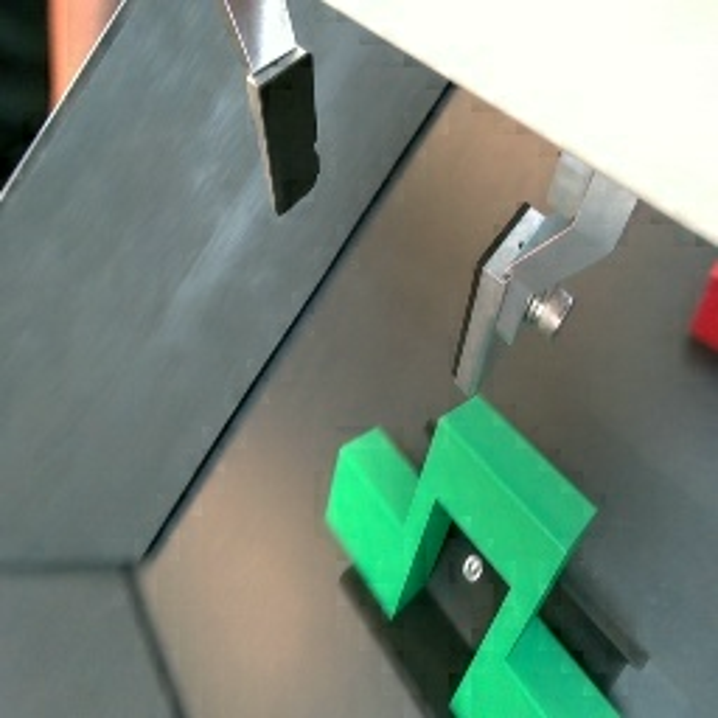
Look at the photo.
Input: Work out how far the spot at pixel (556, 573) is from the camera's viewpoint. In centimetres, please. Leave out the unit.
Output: 16.9
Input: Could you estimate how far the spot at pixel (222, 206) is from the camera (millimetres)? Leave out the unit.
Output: 335
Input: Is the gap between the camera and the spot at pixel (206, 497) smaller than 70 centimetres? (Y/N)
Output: Y
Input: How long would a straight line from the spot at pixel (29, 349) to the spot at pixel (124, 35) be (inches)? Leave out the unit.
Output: 7.4
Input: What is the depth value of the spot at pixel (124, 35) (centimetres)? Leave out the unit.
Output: 31.5
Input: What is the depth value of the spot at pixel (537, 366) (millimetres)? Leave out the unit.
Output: 268
